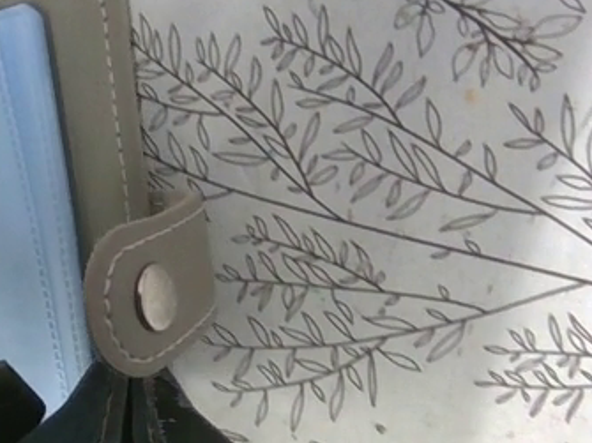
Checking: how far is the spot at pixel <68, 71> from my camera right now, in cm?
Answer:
14.0
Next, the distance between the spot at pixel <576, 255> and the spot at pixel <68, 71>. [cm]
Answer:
9.5
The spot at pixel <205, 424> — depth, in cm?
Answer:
10.0
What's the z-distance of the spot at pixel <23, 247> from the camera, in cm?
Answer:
13.9
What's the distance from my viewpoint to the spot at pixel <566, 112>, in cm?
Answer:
13.7
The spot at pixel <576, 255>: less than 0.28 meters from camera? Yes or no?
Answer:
yes
